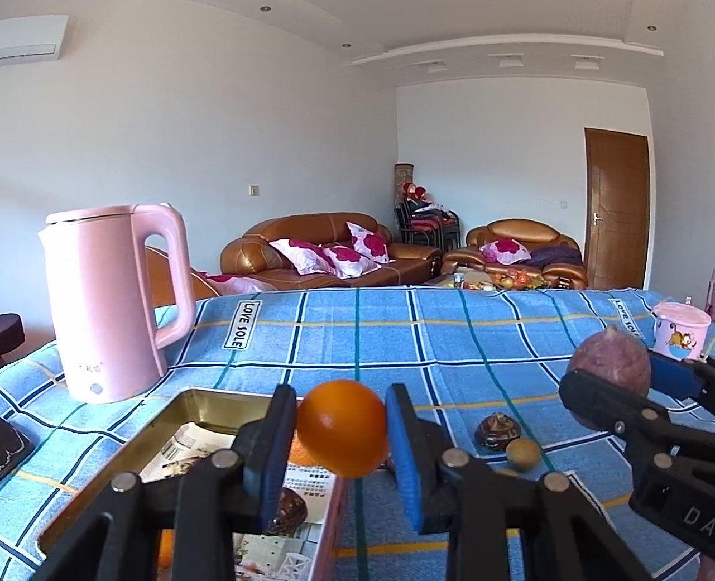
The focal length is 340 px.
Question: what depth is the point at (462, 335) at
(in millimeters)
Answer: About 429 mm.

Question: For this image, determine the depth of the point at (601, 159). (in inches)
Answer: About 124.5 in.

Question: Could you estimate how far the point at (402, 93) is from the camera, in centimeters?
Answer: About 431.5 cm.

